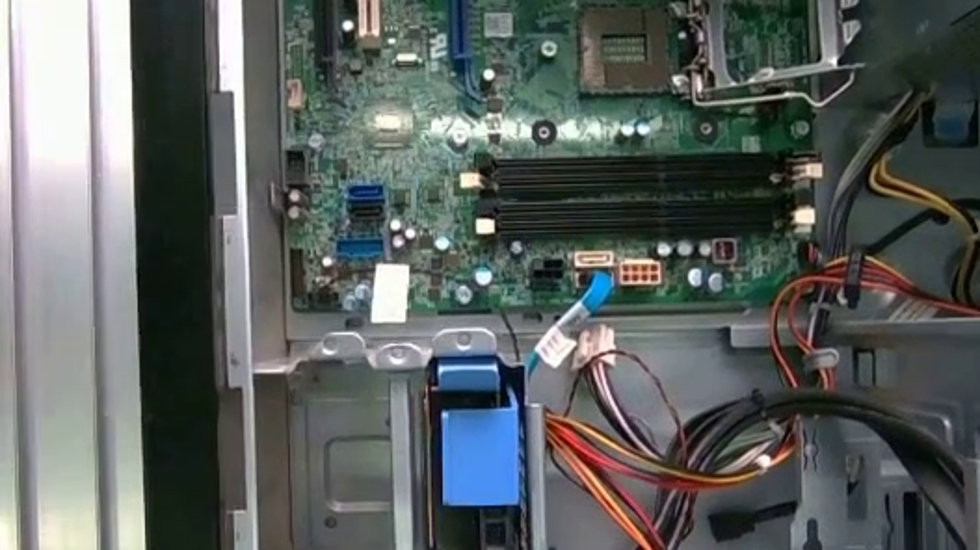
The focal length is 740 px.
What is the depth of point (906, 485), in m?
0.34
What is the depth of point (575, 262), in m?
0.33
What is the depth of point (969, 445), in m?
0.24
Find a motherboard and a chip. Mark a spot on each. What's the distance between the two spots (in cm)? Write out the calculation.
Motherboard: pixel (499, 130), depth: about 34.0 cm
Chip: pixel (622, 39), depth: about 33.9 cm
Gap in the image plane: about 7.1 cm
Depth gap = 34.0 - 33.9 = 0.1 cm
Straight-line distance = sqrt(gap in the image plane^2 + depth gap^2) = sqrt(7.1^2 + 0.1^2) = 7.1 cm
